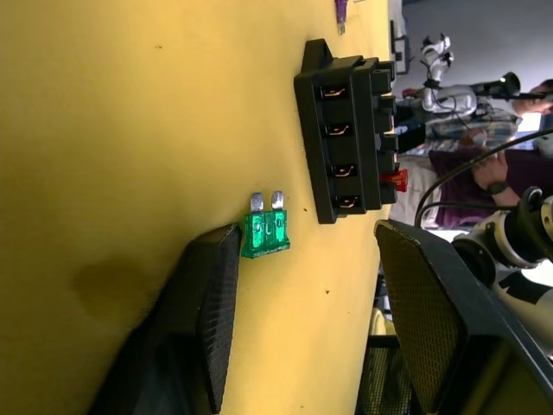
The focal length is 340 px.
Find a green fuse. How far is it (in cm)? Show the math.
Position in the image: (265, 226)
Endpoints: (260, 193), (266, 253)
Size in pixels = √((266 − 260)² + (253 − 193)²) = 60 px
Real size ≈ 2.1 cm
Depth = focal length × real size ÷ size in pixels = 340 × 2.1 ÷ 60 = 11.9 cm
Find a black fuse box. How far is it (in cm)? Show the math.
Position in the image: (346, 112)
Endpoints: (303, 132), (392, 128)
Size in pixels = √((392 − 303)² + (132 − 128)²) = 89 px
Real size ≈ 4.0 cm
Depth = focal length × real size ÷ size in pixels = 340 × 4.0 ÷ 89 = 15.3 cm
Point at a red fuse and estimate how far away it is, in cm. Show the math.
Position in the image: (398, 177)
Endpoints: (380, 180), (407, 180)
Size in pixels = 407 − 380 = 27 px
Real size ≈ 1.2 cm
Depth = focal length × real size ÷ size in pixels = 340 × 1.2 ÷ 27 = 15.1 cm
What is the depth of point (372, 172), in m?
0.166
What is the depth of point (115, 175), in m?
0.066
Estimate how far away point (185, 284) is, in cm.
6.5
